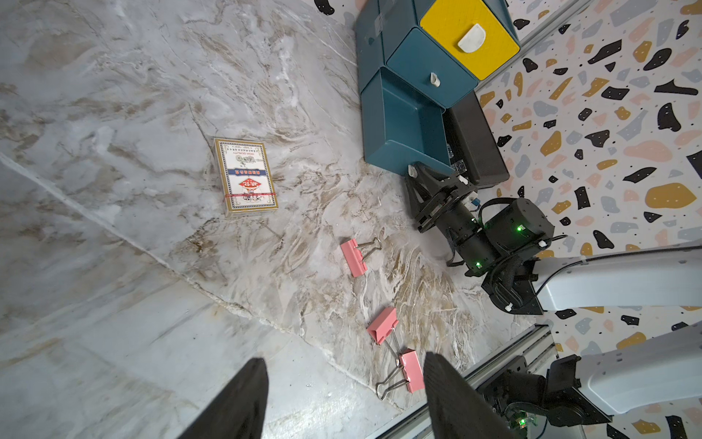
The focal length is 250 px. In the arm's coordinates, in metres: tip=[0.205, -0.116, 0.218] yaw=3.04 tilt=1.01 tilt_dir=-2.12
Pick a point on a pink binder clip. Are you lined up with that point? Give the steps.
Pink binder clip: at (349, 247)
Going straight down, the gripper lands at: (230, 350)
Offset right in the picture ≈ 0.135 m
Offset up in the picture ≈ 0.123 m
Picture right, in the arm's axes = (cos(yaw), sin(yaw)) = (cos(3.04), sin(3.04)) = (-0.995, 0.101)
Picture up, in the arm's axes = (-sin(yaw), cos(yaw)) = (-0.101, -0.995)
Move = offset right · picture right + offset up · picture up = 0.135 · (-0.995, 0.101) + 0.123 · (-0.101, -0.995) = (-0.147, -0.109) m
Target = tip + move = (0.205, -0.116) + (-0.147, -0.109) = (0.058, -0.225) m
Distance to move = √((-0.147)² + (-0.109)²) = 0.183 m
Lined up (within 0.02 m)? 0.183 ≥ 0.02, so no
